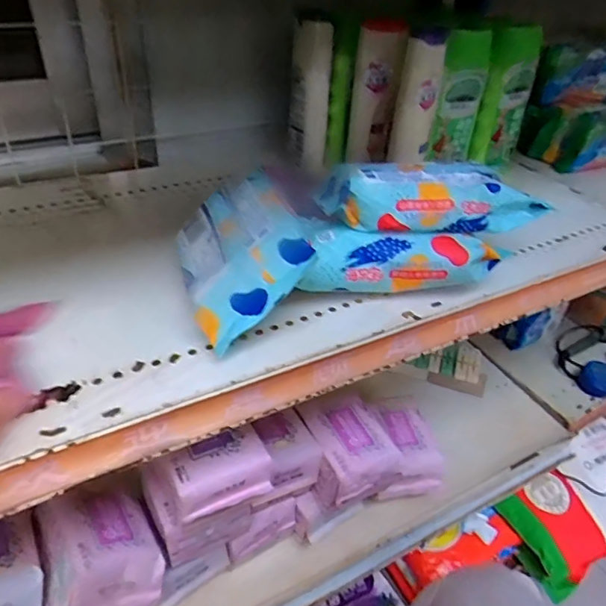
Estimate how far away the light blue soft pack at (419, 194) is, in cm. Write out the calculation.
Opposite edges: (317, 203), (549, 205)
Physical span ≈ 18.5 cm
Span in the image = sqrt((549 - 317)^2 + (205 - 203)^2) = 232 px
Focal length ≈ 520 px
Distance from the camera = focal length * physical span / span in the image = 520 * 18.5 / 232 = 41.5 cm
